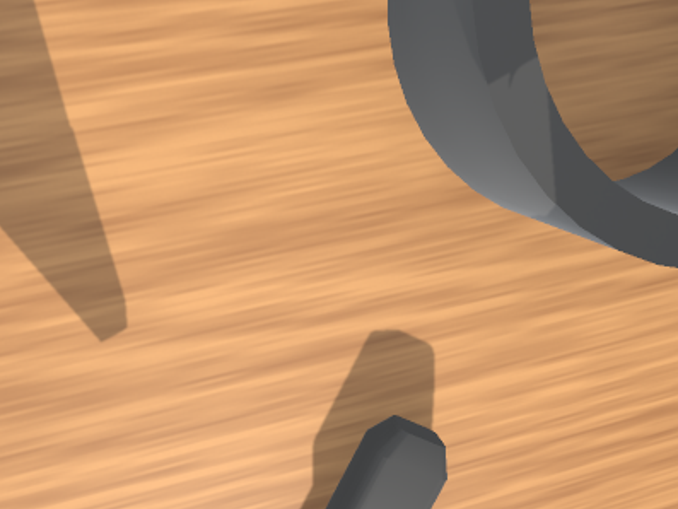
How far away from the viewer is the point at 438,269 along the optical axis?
0.546 ft

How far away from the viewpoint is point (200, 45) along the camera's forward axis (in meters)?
0.148

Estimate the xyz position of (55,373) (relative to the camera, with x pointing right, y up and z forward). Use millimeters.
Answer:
(-57, -24, 155)

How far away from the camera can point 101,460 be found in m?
0.161

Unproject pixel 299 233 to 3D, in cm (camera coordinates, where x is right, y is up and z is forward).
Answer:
(-0.8, 0.4, 15.9)

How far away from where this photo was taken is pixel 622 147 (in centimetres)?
16.9

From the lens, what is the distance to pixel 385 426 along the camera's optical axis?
165 millimetres

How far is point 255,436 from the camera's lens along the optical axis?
0.546 ft

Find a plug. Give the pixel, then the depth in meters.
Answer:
(383, 496), 0.159 meters

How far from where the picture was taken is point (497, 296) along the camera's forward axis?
0.171 metres

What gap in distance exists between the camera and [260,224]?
0.515ft
